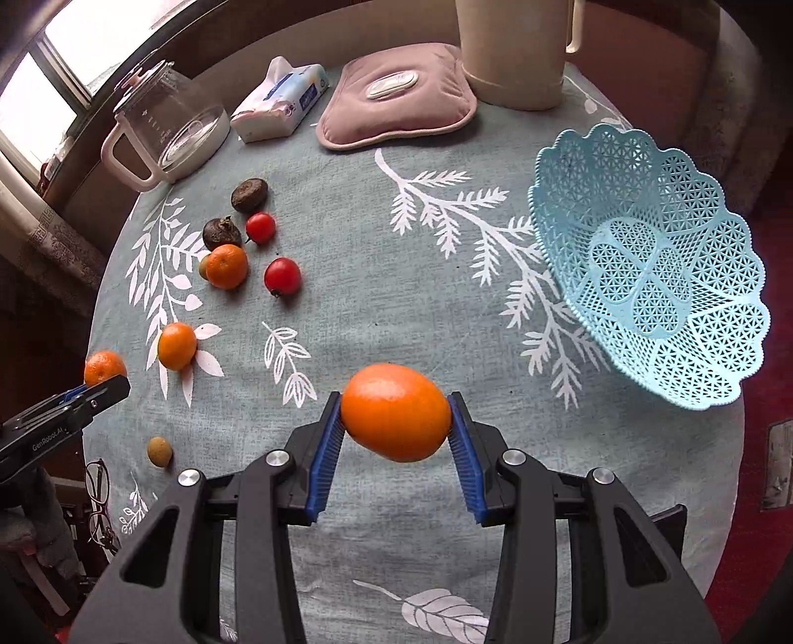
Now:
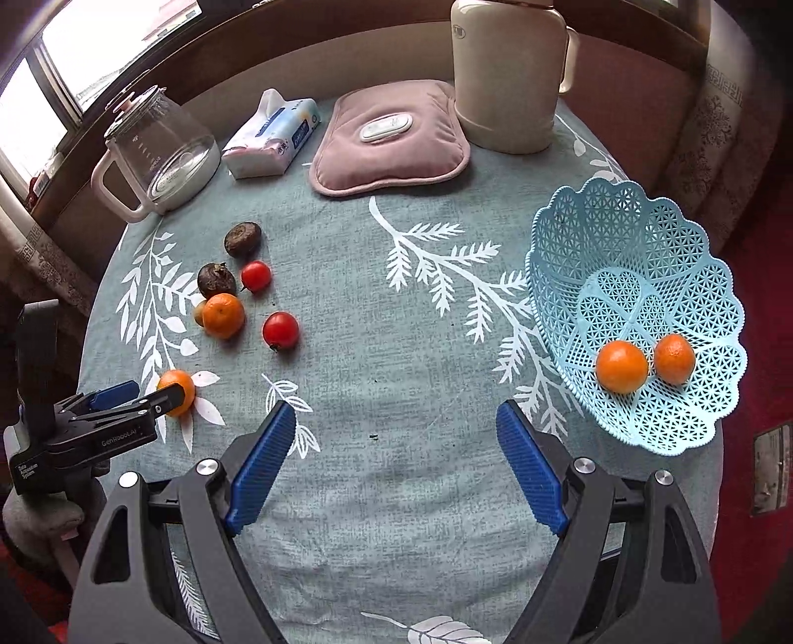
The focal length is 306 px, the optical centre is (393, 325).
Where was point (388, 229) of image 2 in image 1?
[394, 177]
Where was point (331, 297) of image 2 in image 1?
[334, 243]
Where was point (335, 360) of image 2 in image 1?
[336, 304]
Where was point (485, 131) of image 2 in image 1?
[493, 87]
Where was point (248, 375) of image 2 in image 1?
[249, 324]
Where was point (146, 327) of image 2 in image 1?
[153, 288]
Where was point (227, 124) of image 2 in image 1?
[237, 95]
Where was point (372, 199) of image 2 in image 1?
[378, 151]
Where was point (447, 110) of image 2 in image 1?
[454, 69]
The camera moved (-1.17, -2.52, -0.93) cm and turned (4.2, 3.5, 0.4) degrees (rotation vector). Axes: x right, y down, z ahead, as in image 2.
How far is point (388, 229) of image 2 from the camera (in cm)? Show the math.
In image 1: (394, 177)
Lens distortion: too large to triangulate
Estimated depth ~ 26.4 cm
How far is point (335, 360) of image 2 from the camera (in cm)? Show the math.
In image 1: (336, 304)
Lens distortion: small
Without the rotation = (336, 304) rotated by (-4.2, -3.5, -0.4) degrees = (316, 327)
Disparity in y = 327 - 360 = -33 px
Pixels from centre = 327 - 325 = 2 px
Depth = (focal length * move down - pixels from centre * move ahead) / disparity = (306 * (-2.52) - 2 * (-0.93)) / (-33) = (-771.12 - (-1.86)) / (-33) = -769.26 / (-33) = 23.3 cm
